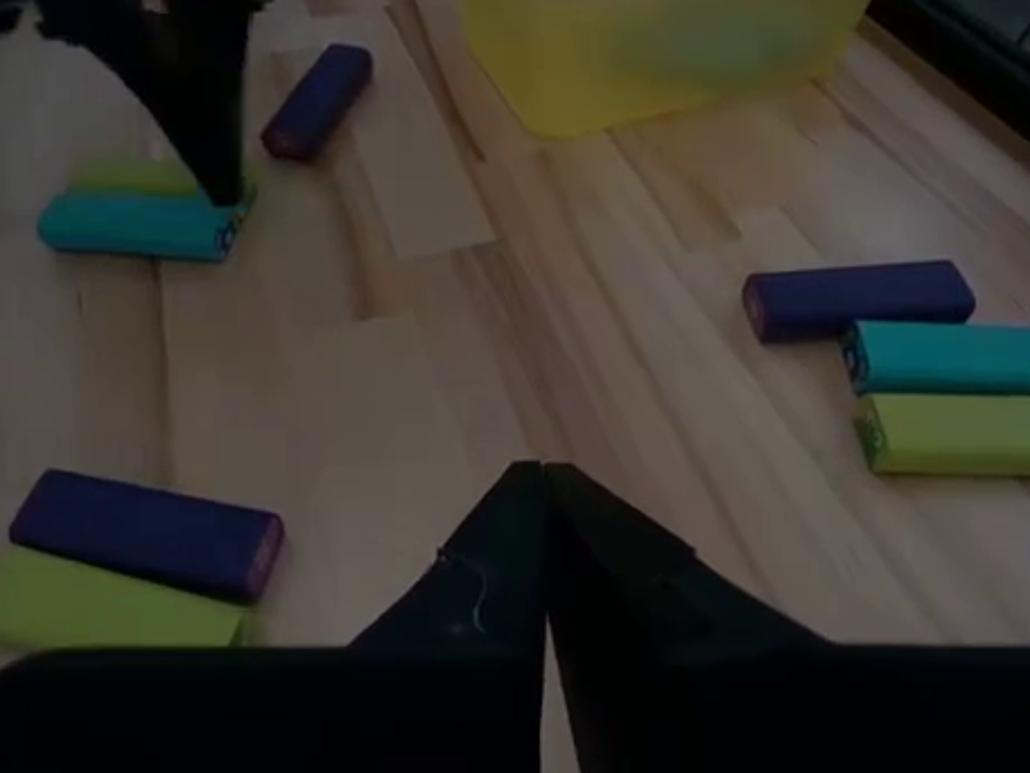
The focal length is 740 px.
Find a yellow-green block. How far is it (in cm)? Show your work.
Position in the image: (961, 435)
Edges: (996, 476), (998, 397)
Size in pixels = √((998 − 996)² + (476 − 397)²) = 79 px
True size ≈ 2.5 cm
Depth = focal length × true size / size in pixels = 740 × 2.5 / 79 = 23.4 cm
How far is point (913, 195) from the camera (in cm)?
31.1
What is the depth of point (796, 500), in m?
0.226
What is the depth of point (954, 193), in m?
0.312
